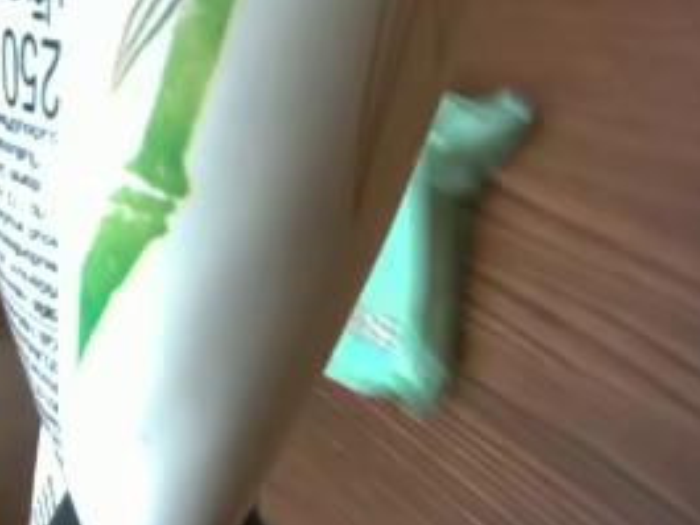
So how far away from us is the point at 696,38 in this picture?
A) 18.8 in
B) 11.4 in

B

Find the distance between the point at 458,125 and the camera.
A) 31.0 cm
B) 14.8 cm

A

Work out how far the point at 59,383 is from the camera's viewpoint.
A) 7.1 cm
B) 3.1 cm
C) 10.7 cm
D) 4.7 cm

A

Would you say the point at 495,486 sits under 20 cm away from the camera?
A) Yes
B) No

B

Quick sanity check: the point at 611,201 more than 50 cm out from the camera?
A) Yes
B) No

B

